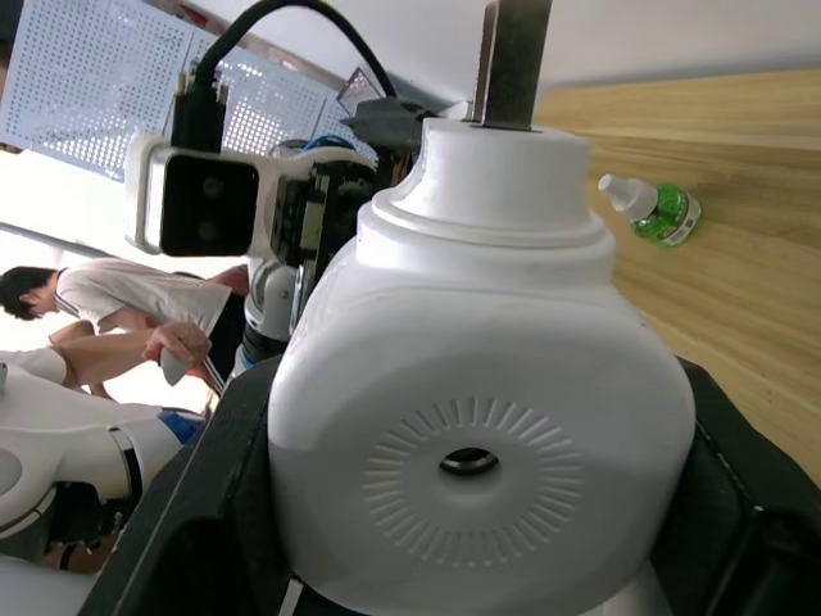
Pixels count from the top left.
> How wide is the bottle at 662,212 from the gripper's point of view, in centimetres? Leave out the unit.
3.5
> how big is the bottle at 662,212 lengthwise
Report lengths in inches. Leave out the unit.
3.0
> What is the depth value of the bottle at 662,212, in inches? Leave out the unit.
14.5
